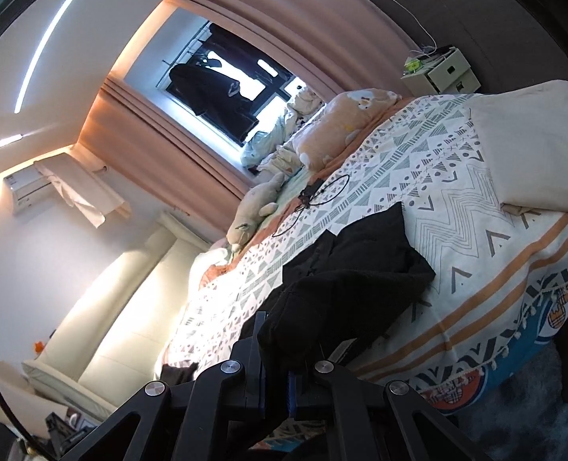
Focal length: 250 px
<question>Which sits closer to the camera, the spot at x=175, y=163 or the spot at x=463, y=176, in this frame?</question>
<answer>spot at x=463, y=176</answer>
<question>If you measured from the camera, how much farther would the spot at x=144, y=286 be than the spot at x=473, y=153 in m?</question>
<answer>1.054</answer>
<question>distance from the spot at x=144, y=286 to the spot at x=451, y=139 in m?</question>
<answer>1.763</answer>
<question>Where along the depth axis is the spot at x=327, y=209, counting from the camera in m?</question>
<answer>0.873</answer>
